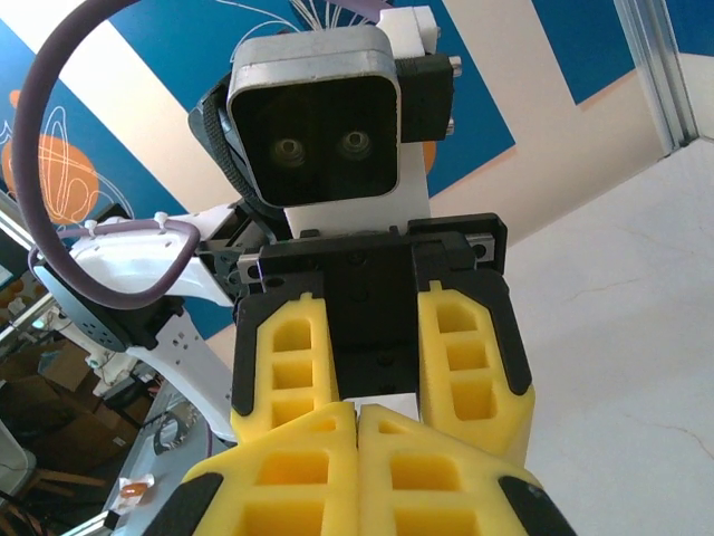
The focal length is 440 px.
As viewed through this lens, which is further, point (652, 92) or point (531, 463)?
point (652, 92)

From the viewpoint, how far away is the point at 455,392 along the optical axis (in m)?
0.110

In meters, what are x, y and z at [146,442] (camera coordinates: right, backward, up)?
(-0.487, -1.018, -0.409)

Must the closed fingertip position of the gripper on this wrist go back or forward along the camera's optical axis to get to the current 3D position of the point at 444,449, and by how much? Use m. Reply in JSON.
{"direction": "back", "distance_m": 0.023}

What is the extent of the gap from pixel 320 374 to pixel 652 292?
55.9 cm

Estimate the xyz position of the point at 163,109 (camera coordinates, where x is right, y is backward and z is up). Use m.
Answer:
(-0.306, -0.697, 0.253)

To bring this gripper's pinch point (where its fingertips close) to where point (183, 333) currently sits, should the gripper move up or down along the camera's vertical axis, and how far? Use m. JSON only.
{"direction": "down", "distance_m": 0.039}

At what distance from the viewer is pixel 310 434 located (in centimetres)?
7.6

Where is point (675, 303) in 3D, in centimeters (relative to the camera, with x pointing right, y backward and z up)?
(37.0, -50.1, -4.1)

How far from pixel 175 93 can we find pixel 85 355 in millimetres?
2646

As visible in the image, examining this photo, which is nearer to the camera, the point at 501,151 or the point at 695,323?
the point at 695,323

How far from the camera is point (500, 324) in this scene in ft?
0.395

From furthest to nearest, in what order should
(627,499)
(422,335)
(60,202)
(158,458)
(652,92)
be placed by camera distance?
(158,458)
(60,202)
(652,92)
(627,499)
(422,335)

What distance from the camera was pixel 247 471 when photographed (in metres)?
0.064

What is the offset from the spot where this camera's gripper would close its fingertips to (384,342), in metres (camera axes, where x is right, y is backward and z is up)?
(0.010, -0.068, 0.006)

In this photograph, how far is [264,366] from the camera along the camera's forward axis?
4.62 inches

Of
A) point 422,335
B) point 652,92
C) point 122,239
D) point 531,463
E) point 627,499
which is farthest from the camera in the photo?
point 652,92

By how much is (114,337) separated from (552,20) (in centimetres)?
72.4

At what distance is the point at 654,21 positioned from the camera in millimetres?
631

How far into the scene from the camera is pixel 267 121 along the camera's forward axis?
11.1 centimetres

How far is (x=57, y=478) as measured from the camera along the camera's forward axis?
252.3 centimetres

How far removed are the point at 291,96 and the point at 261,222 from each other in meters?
0.156

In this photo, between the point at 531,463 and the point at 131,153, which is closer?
the point at 531,463

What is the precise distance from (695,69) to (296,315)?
77.8cm

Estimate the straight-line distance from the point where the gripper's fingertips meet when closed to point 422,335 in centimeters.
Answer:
3.4

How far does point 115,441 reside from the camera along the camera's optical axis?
281.8 centimetres

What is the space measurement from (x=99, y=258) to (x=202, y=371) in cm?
20.5
